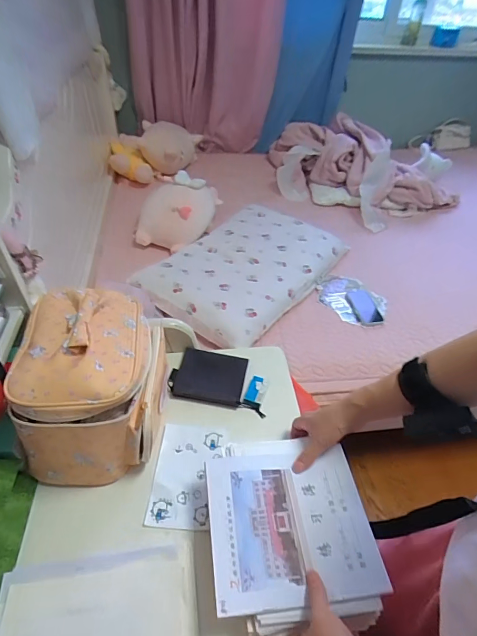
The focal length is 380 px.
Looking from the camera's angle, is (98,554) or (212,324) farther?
(212,324)

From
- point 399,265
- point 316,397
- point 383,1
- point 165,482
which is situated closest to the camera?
point 165,482

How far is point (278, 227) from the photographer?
1339mm

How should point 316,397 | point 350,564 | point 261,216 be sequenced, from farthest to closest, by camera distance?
point 261,216, point 316,397, point 350,564

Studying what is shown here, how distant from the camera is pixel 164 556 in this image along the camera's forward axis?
46.5 centimetres

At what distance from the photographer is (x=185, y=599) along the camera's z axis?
442 mm

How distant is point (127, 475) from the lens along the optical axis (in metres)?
0.550

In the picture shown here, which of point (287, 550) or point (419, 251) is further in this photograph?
point (419, 251)

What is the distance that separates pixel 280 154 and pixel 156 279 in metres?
0.989

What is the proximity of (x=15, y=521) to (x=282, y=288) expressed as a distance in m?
0.864

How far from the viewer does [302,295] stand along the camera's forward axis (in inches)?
46.25

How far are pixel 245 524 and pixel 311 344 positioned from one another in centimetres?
67.5

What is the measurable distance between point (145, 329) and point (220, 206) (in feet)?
3.168

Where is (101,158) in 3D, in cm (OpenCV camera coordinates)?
(-53.7, -62.6, 148.9)

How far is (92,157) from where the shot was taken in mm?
1423

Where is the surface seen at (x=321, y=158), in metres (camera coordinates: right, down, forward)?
(0.351, -0.677, 1.604)

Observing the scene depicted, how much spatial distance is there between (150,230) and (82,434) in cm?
94.7

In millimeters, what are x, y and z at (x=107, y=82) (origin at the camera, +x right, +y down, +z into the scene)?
(-516, -926, 1488)

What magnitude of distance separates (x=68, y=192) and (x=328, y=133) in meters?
1.042

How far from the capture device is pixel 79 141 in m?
1.338

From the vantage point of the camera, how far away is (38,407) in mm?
435

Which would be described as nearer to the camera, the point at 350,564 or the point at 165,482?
the point at 350,564

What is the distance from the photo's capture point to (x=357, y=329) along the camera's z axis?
3.748 ft
